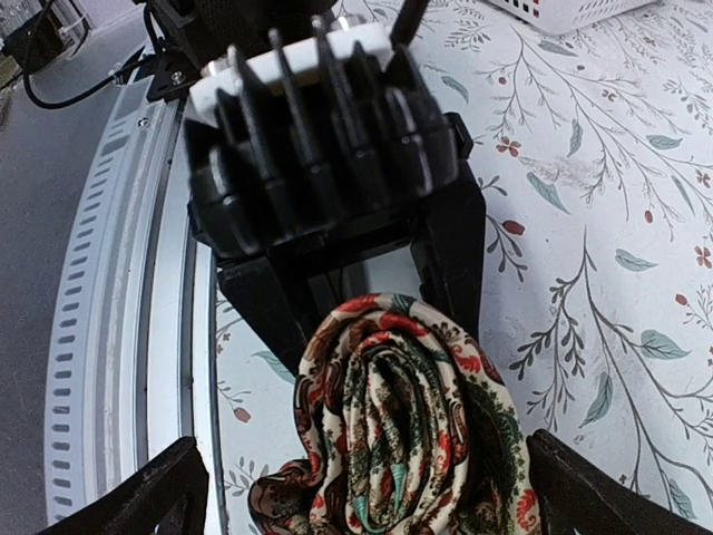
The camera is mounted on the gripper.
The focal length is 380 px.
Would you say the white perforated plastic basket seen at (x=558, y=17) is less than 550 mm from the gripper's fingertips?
Yes.
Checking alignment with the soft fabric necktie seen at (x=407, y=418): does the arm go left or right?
Right.
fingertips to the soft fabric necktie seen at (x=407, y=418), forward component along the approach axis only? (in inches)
0.4 in.
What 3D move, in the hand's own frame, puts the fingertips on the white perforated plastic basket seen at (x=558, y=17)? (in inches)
Right by 5.9 in, up by 6.4 in, forward by 8.3 in.
